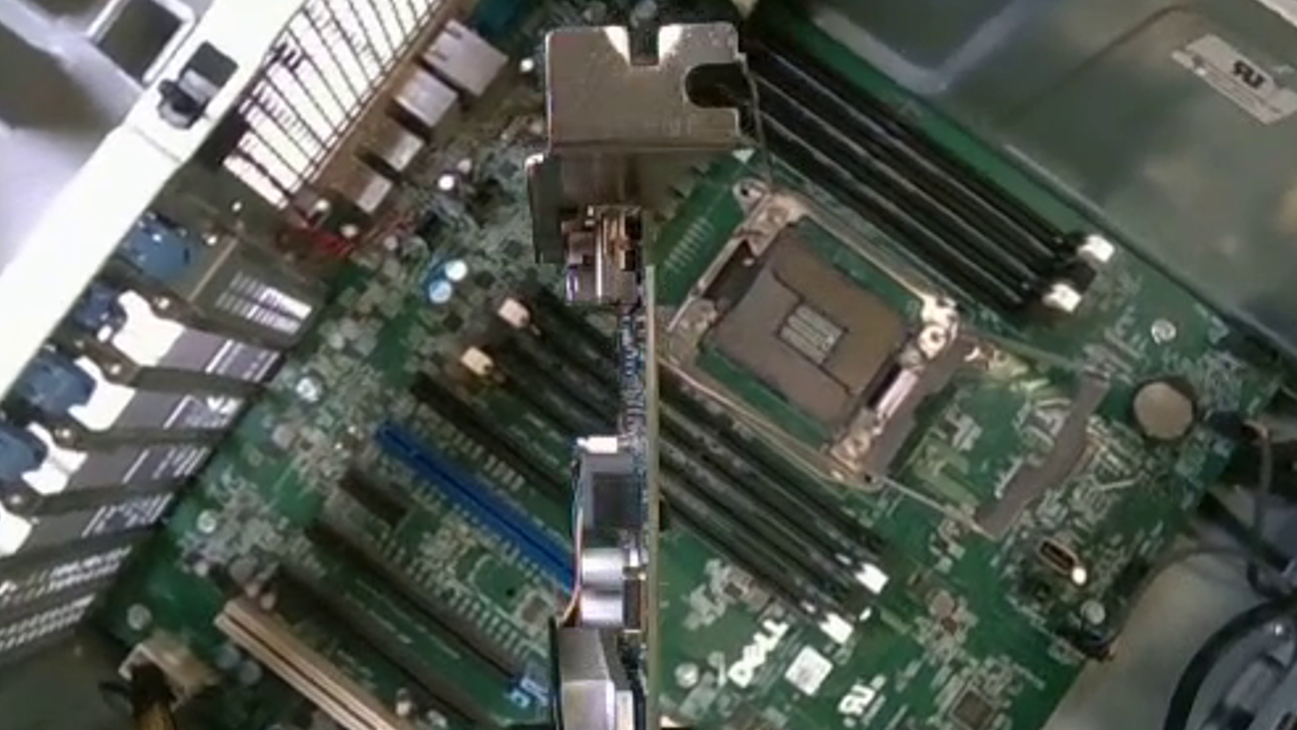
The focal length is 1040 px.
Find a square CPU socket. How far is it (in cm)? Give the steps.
Position in the image: (805, 328)
Opposite edges: (742, 282), (873, 381)
Size in pixels = √((873 - 742)² + (381 - 282)²) = 164 px
Actual size ≈ 5.6 cm
Depth = focal length × actual size / size in pixels = 1040 × 5.6 / 164 = 35.5 cm
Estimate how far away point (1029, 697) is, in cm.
34.6
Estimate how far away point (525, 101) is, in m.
0.37
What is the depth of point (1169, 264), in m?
0.35
